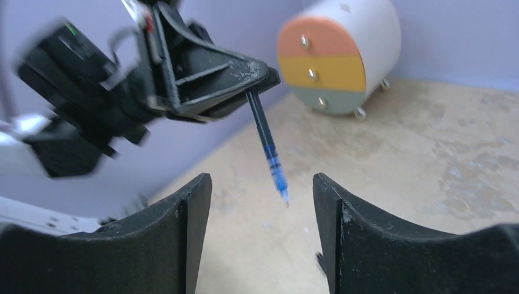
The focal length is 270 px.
**Question:** What is the current distance between the fingertips and the blue pen at (264, 130)? No need to be exact. Reply in plain English.
**Answer:** Close to 6 cm.

